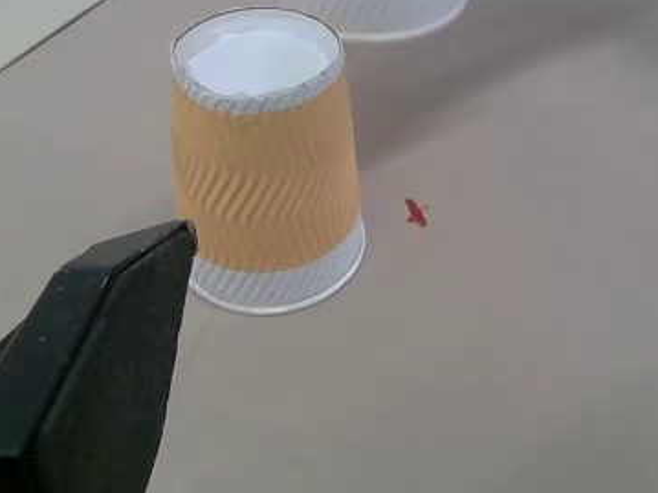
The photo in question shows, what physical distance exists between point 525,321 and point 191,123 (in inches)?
5.10

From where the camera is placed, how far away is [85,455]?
68 mm

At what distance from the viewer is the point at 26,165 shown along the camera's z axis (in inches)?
12.27

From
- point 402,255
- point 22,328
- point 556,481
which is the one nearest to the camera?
point 22,328

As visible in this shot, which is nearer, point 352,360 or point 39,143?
point 352,360

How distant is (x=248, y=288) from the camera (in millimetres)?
244

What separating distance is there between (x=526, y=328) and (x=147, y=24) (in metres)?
0.260

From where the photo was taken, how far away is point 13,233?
28.5cm

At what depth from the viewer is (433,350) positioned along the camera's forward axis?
24.2 cm

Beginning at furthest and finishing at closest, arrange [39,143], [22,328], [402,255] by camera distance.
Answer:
[39,143] > [402,255] > [22,328]

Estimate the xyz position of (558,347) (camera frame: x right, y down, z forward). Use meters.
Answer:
(0.077, 0.034, 0.240)

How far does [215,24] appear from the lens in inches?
8.75

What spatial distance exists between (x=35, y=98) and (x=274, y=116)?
188 mm

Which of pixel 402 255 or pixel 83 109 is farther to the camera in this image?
pixel 83 109

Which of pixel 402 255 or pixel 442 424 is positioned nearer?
pixel 442 424

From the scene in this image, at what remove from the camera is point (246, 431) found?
22.5cm

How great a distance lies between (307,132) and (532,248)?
107mm

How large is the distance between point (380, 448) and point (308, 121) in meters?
0.099

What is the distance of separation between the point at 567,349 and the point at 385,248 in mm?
75

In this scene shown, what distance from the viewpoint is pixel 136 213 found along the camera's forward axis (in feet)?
0.947

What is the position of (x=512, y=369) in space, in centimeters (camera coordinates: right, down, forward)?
(6.0, 4.0, 23.6)

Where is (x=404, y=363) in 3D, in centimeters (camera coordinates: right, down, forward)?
(2.5, 3.8, 23.9)

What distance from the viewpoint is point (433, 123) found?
31.8cm
